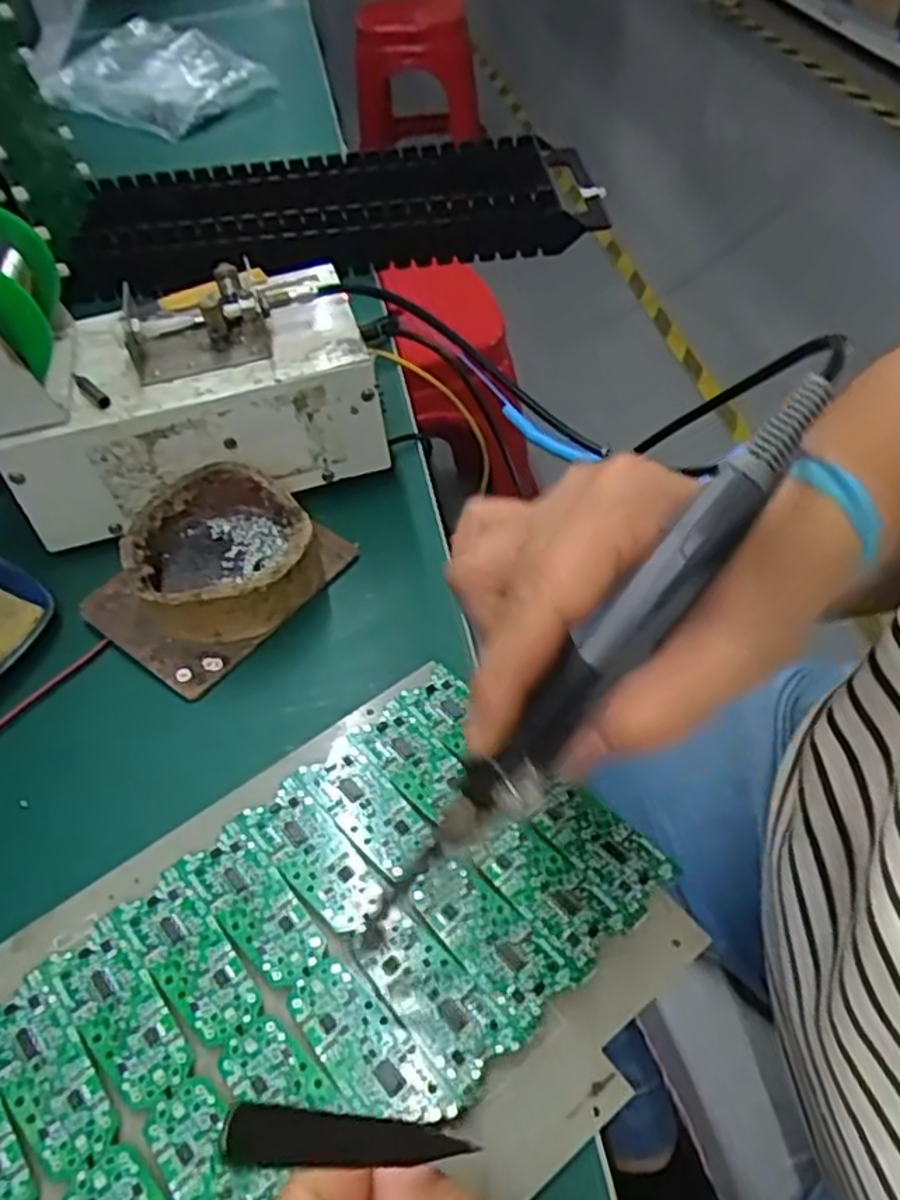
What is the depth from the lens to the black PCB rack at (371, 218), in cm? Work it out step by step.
Opposite edges: (75, 249), (602, 190)
True size across the view ≈ 39.5 cm
Apparent size = √((602 - 75)² + (249 - 190)²) = 530 px
Focal length ≈ 840 px
Depth = focal length · true size / apparent size = 840 · 39.5 / 530 = 62.6 cm
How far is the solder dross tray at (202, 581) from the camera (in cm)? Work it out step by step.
Opposite edges: (285, 489), (141, 666)
True size across the view ≈ 10.6 cm
Apparent size = √((285 - 141)² + (666 - 489)²) = 228 px
Depth = focal length · true size / apparent size = 840 · 10.6 / 228 = 39.1 cm
